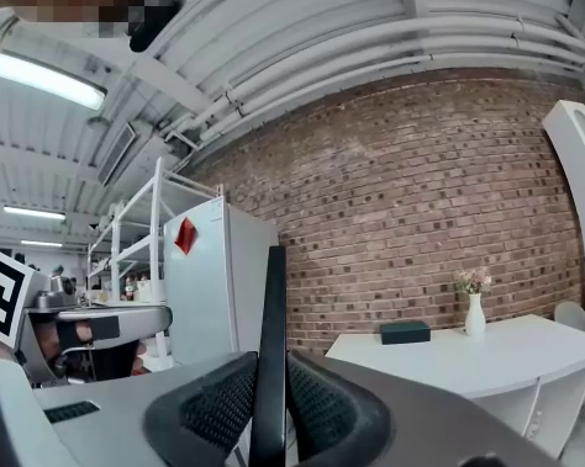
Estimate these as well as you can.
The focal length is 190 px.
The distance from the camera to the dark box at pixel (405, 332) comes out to 79.6 centimeters.
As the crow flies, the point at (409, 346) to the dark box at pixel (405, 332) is 7.6 centimeters.
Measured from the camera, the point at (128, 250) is 117.5 centimeters away.
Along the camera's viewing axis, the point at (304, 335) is 118.4 centimeters out.
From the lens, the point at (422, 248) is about 101.3 centimeters away.
